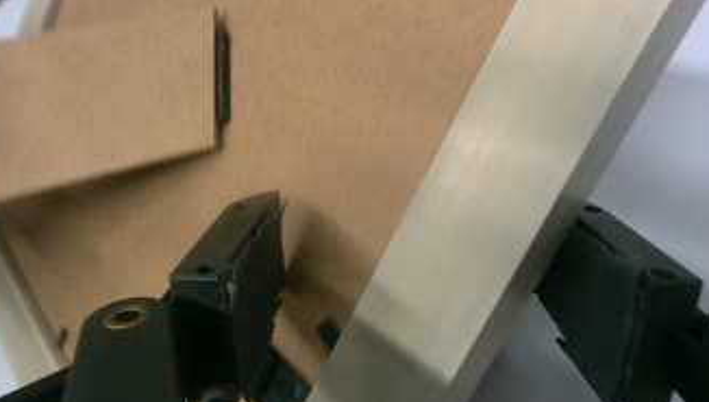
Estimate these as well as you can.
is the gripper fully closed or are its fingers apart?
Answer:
The fingers are apart, with part of the frame between them.
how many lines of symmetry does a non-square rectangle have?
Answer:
A non-square rectangle has two lines of symmetry.
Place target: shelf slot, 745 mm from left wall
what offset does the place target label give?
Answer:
745 mm
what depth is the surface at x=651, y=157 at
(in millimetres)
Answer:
Around 143 millimeters.
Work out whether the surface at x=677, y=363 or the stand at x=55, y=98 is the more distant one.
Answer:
That's the stand at x=55, y=98.
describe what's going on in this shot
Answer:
Two black gripper fingers are either side of one edge of a silver-coloured frame. The frame has a brown board backing with a brown flap on it, and there's a pale surface behind.
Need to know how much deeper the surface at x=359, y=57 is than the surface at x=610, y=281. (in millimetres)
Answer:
Estimated 45 millimeters.
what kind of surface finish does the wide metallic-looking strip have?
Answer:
Fine brushed lines
